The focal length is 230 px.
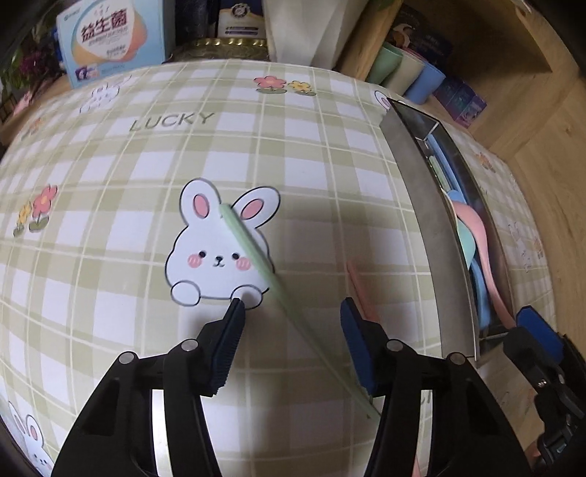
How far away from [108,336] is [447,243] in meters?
0.25

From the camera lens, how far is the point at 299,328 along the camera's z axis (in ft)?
0.43

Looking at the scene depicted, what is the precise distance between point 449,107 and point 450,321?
622mm

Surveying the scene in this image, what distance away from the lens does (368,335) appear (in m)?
0.08

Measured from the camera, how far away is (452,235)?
141 millimetres

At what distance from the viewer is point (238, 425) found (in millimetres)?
98

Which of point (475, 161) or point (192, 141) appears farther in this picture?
point (475, 161)

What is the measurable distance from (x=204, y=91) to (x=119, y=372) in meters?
0.28

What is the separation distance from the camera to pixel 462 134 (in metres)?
0.34

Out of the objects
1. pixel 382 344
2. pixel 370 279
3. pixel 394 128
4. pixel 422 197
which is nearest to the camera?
pixel 382 344

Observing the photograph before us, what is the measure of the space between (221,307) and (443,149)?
306 millimetres

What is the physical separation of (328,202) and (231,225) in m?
0.08

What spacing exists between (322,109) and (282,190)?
0.14m

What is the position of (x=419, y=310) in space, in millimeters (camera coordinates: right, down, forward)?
(101, 52, 152)

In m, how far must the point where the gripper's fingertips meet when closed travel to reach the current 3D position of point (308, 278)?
0.02

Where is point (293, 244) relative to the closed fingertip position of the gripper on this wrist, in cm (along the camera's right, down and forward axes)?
(0.2, -3.4, 2.2)

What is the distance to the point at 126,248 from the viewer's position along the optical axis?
0.12 meters

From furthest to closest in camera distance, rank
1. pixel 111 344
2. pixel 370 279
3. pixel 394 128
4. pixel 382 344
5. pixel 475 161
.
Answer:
pixel 475 161
pixel 394 128
pixel 370 279
pixel 111 344
pixel 382 344

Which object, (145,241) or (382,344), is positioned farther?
(145,241)

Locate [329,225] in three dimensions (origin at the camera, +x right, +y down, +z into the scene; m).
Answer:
(0.028, -0.013, 0.165)

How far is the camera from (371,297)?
148 mm

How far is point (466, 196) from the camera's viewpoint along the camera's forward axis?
19.9 centimetres

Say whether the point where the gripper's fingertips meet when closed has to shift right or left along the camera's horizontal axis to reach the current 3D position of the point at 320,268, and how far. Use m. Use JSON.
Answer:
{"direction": "right", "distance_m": 0.020}

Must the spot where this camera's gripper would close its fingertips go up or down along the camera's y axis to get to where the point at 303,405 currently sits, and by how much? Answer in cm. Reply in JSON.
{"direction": "down", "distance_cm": 6.3}

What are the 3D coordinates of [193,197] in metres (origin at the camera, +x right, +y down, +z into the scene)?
(-0.071, -0.033, 0.151)

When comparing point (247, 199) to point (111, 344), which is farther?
point (247, 199)

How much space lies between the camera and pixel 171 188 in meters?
0.15
